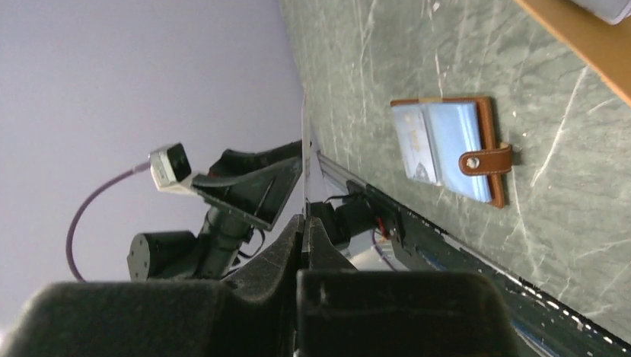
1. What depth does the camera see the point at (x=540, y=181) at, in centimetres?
Approx. 25.2 centimetres.
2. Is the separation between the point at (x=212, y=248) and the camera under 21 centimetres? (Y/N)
N.
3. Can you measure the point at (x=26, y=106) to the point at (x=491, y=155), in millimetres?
Approx. 806 millimetres.
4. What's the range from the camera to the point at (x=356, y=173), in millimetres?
Approx. 652 millimetres.
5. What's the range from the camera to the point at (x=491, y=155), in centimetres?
Approx. 26.4 centimetres.
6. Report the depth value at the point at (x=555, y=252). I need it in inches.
Approx. 10.4 inches.
